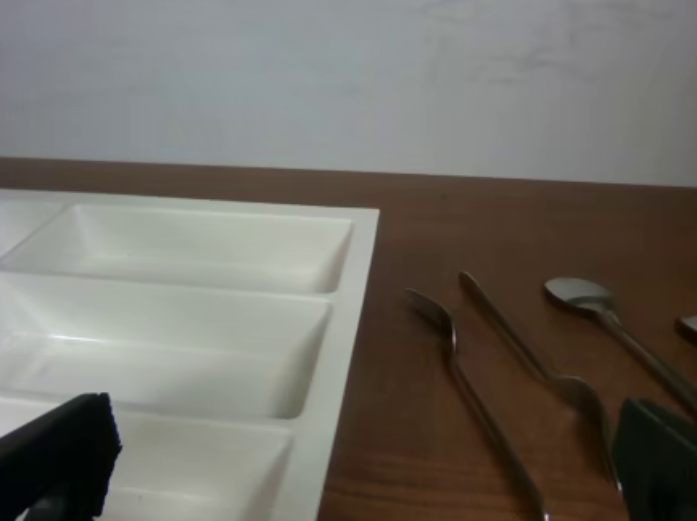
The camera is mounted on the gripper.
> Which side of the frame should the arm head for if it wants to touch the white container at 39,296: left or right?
left
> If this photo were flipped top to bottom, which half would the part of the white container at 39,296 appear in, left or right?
left
